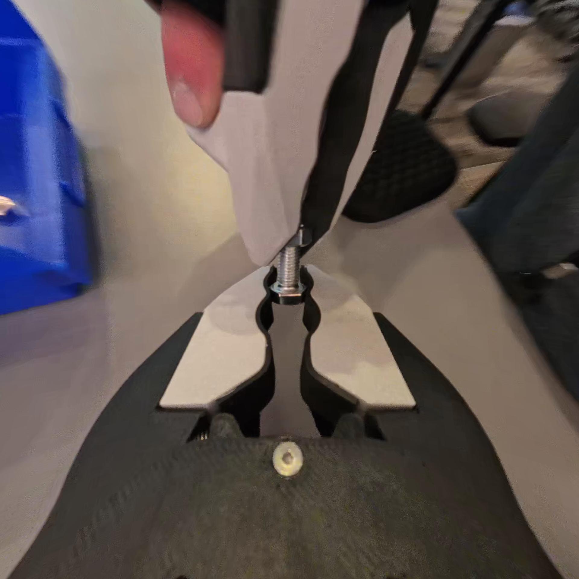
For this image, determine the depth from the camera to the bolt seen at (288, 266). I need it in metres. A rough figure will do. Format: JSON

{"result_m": 0.10}

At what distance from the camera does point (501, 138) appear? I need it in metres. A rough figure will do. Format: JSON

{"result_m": 0.30}

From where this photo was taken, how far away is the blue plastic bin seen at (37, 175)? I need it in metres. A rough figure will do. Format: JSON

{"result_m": 0.15}

